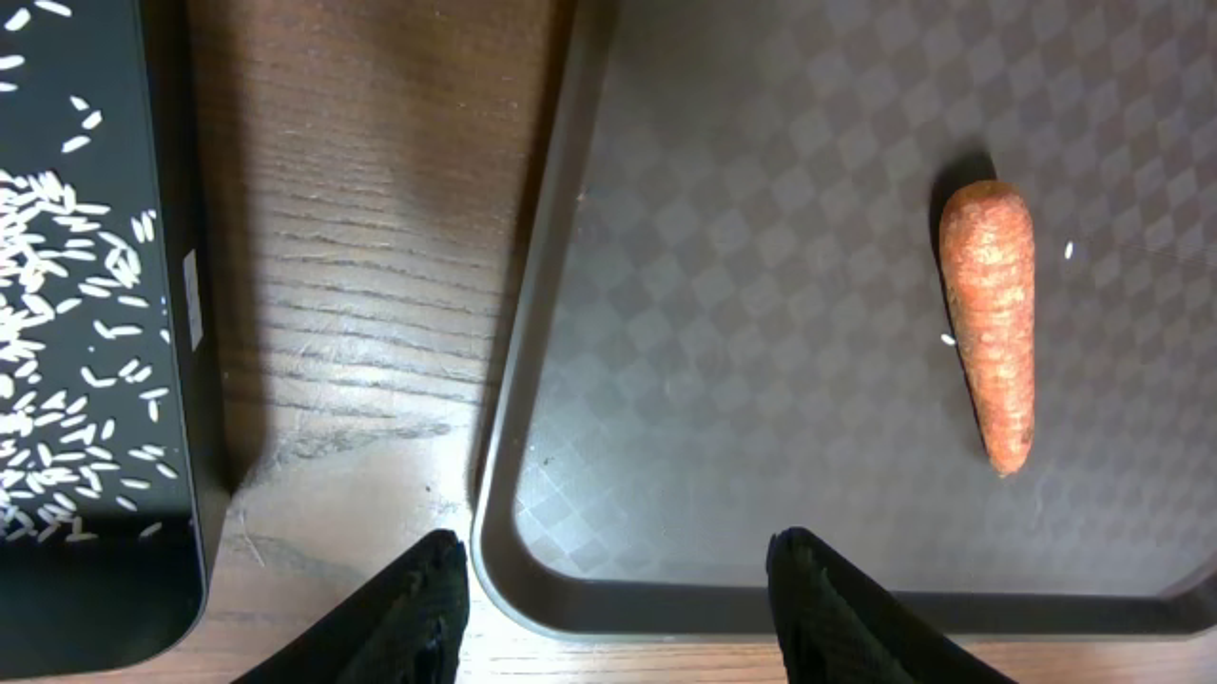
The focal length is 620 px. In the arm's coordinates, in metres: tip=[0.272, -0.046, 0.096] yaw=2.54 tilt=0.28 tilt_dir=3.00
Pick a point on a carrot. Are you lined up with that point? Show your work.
Carrot: at (985, 240)
Going straight down, the gripper lands at: (526, 348)
Error right in the picture ~ 0.139 m
Error up in the picture ~ 0.033 m
Picture right, in the arm's axes = (cos(yaw), sin(yaw)) = (cos(2.54), sin(2.54)) = (-0.824, 0.566)
Picture up, in the arm's axes = (-sin(yaw), cos(yaw)) = (-0.566, -0.824)
Move = error right * picture right + error up * picture up = 0.139 * (-0.824, 0.566) + 0.033 * (-0.566, -0.824) = (-0.133, 0.051) m
Target = tip + move = (0.272, -0.046) + (-0.133, 0.051) = (0.139, 0.005) m
Distance to move = sqrt((-0.133)**2 + 0.051**2) = 0.142 m
Lined up (within 0.02 m)? 0.142 >= 0.02, so no
